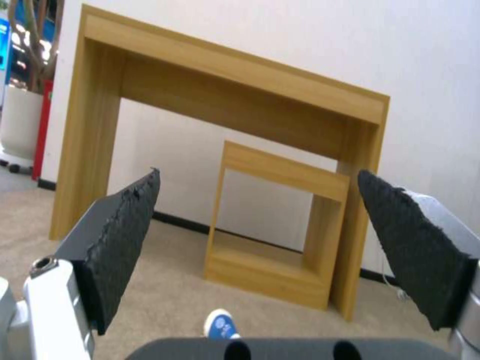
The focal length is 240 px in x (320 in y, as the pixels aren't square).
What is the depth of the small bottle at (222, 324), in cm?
75.2
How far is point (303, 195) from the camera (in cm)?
177.3
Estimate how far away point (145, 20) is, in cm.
169.9
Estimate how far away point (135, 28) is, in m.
1.063
